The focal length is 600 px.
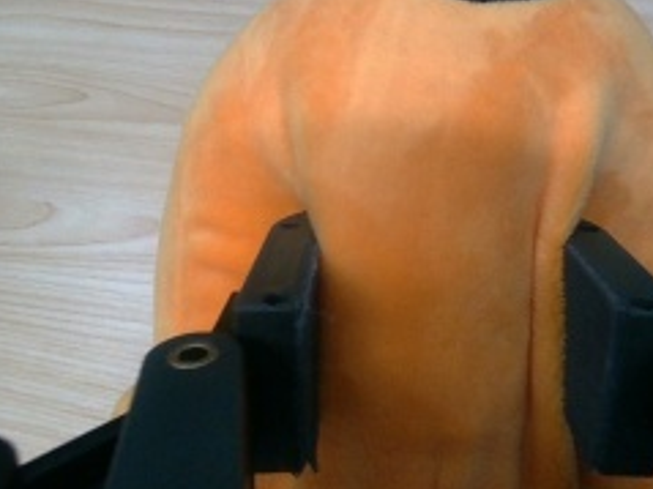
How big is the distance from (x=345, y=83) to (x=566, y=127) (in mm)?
34

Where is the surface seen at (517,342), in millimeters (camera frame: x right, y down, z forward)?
(29, 15, 88)

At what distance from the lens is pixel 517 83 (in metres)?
0.086

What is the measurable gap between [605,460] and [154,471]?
0.186ft

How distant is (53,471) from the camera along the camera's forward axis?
65mm

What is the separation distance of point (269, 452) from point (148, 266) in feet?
0.545

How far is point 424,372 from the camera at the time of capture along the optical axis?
88mm

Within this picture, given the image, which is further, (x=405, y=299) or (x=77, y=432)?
(x=77, y=432)

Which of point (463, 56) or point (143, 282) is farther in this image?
point (143, 282)

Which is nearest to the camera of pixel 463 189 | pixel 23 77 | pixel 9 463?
pixel 9 463

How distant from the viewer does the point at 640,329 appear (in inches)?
2.73

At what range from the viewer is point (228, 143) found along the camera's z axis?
0.338 feet

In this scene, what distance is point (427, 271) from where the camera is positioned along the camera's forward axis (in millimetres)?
85

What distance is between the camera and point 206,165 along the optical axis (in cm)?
10.7

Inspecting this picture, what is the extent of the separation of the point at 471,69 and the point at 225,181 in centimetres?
4.6

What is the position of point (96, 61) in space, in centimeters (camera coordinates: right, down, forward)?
(-11.2, -9.1, 30.0)

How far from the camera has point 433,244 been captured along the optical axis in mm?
84

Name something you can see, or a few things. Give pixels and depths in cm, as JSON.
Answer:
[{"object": "plush toy", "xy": [452, 110], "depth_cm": 8.3}]
